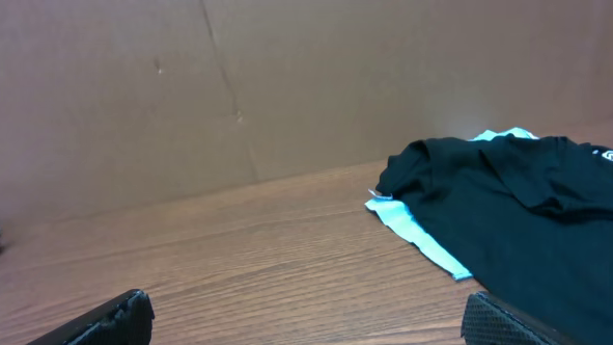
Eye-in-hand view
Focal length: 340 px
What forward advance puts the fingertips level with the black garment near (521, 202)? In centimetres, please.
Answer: Approx. 25.9 cm
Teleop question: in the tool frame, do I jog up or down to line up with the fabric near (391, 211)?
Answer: Down
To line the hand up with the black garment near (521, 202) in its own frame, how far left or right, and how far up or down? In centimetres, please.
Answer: 23.6 cm right and 9.9 cm down
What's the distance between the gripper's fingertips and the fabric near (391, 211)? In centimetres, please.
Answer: Approx. 37.1 cm
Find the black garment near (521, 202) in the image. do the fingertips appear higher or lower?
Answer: Lower
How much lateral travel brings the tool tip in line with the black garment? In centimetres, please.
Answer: 23.6 cm right
